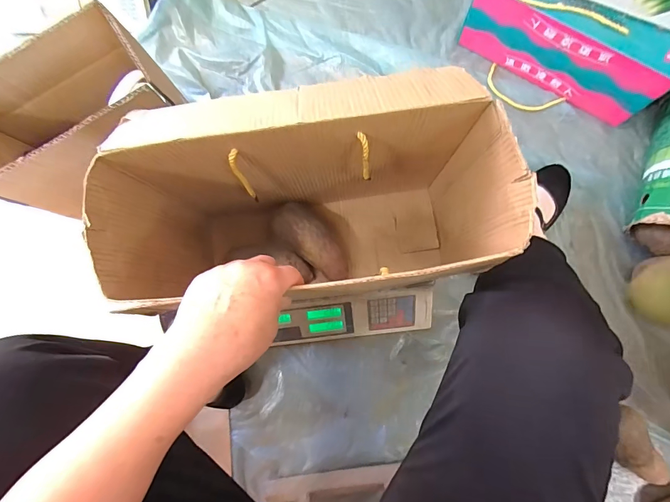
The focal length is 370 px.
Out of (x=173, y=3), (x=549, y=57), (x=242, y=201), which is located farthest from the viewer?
(x=173, y=3)

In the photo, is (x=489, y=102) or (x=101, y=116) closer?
(x=489, y=102)

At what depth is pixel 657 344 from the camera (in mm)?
622

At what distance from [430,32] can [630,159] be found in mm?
447

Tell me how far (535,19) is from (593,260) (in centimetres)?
42.1

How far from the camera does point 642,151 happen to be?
679 millimetres

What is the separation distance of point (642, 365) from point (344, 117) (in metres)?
0.688

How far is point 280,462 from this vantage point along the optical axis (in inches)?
25.10

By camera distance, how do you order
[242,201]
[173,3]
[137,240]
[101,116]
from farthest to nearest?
[173,3], [242,201], [101,116], [137,240]

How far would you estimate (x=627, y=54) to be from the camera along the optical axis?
561 mm

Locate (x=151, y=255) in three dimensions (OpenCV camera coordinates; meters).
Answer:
(-0.198, 0.004, 0.400)

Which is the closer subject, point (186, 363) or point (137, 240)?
point (186, 363)

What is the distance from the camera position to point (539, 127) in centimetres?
69.6

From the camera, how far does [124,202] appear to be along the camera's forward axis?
37.1cm

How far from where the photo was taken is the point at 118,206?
1.186 ft

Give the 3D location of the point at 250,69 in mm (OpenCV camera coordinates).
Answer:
(-168, -361, 741)

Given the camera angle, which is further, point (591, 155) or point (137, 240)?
point (591, 155)

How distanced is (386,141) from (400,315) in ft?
1.086

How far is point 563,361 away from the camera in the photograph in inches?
10.32

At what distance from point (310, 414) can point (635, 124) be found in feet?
2.625

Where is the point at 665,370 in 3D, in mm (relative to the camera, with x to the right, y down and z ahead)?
(547, 198, 616)

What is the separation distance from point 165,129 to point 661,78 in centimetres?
69.7

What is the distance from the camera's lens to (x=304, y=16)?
2.496ft
